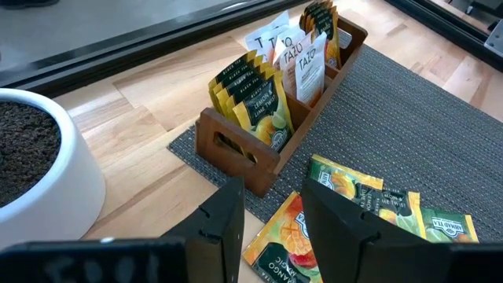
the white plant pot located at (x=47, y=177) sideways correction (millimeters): 121 left
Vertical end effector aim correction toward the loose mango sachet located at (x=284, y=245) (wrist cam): down
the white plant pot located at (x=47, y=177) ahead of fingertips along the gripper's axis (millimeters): 24
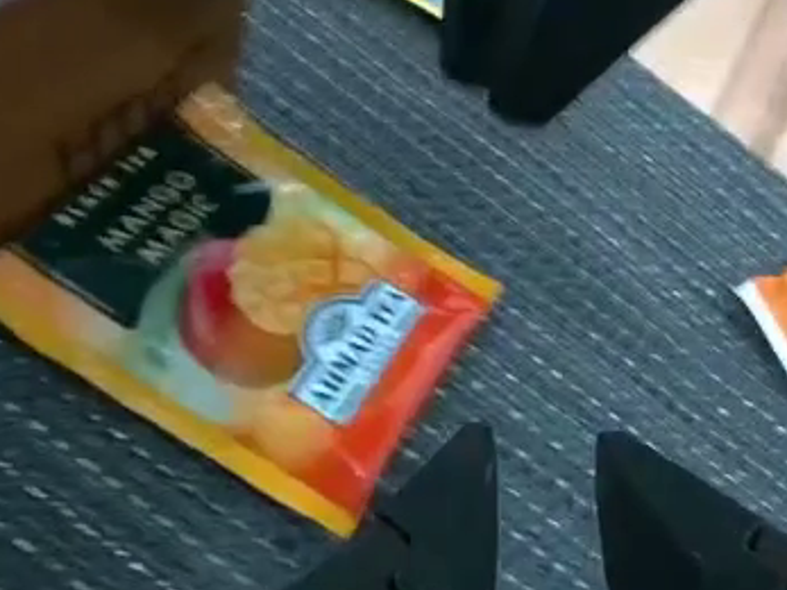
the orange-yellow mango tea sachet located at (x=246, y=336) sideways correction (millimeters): 55 left
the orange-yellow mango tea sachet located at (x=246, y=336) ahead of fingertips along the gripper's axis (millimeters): 30
